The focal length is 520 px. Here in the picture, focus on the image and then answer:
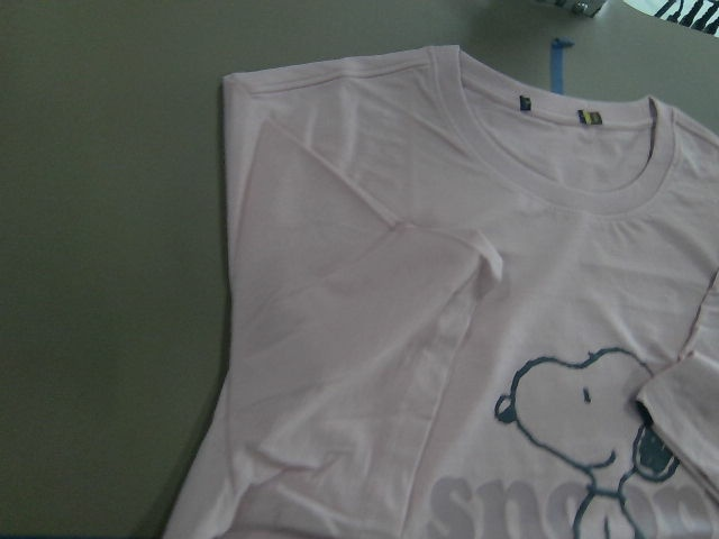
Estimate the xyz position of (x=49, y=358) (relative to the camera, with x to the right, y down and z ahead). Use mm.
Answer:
(-141, 39, 237)

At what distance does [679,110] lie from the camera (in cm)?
39.7

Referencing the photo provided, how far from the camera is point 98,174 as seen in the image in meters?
0.267

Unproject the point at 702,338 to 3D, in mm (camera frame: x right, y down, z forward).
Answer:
(224, 43, 341)

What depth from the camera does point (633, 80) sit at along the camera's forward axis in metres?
0.395

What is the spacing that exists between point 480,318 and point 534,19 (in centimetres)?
23.5

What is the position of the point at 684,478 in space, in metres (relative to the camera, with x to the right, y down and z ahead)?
(0.192, 0.122, 0.307)

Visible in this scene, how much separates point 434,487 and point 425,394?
0.046m

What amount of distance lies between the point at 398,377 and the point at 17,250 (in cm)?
19.6

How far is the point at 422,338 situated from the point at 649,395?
14.3 centimetres

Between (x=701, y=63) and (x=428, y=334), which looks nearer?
(x=428, y=334)

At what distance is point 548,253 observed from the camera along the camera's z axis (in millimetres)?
327

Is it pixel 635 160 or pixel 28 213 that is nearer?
pixel 28 213

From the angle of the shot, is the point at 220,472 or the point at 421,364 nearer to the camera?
the point at 220,472

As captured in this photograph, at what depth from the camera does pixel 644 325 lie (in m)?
0.332

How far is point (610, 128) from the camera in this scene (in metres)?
0.373

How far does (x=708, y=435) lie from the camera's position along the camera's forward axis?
1.049 feet

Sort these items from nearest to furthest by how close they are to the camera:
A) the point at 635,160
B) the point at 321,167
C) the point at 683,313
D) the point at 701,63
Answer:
the point at 321,167 → the point at 683,313 → the point at 635,160 → the point at 701,63

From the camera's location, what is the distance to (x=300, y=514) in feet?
0.799

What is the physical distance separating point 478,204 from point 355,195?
0.078 meters

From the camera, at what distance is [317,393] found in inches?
10.36

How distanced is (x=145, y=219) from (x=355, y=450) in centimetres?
15.8

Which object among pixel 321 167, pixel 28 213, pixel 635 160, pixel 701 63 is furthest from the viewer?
pixel 701 63
